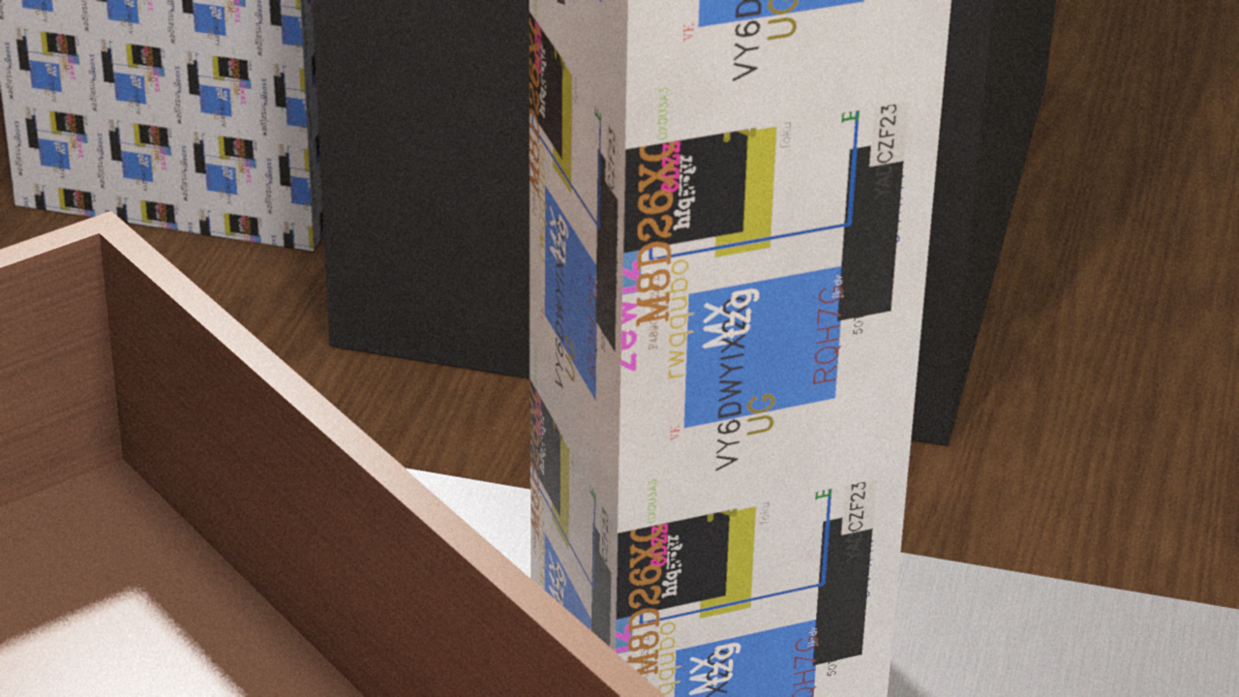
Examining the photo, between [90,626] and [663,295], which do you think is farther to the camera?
[90,626]

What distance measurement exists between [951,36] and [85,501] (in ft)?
4.82

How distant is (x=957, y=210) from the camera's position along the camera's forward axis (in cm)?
222.4

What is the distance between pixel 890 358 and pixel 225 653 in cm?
18.9

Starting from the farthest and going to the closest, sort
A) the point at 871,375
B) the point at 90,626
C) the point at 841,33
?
the point at 90,626
the point at 871,375
the point at 841,33

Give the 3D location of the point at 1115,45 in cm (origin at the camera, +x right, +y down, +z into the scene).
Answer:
(51.1, -31.2, 293.3)

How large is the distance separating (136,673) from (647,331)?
0.18 meters

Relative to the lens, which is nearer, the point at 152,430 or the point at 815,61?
the point at 815,61

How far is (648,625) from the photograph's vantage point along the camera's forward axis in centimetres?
64.9

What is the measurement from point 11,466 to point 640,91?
25.6 cm

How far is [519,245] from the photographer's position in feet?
7.70

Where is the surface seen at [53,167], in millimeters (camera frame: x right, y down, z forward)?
(-517, -165, 2601)

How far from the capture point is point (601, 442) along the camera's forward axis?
0.63 metres

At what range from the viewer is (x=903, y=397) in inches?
25.09

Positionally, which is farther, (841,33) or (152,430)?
(152,430)

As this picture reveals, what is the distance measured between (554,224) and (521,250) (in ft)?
5.63

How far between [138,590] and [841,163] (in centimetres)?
23.4

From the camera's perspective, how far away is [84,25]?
8.219 ft

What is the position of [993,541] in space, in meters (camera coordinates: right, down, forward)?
(0.296, 0.153, 2.252)

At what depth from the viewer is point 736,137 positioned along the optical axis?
582 millimetres

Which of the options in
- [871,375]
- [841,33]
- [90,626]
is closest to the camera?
[841,33]

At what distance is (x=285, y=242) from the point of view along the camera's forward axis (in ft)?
8.47

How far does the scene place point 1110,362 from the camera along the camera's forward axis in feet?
8.07
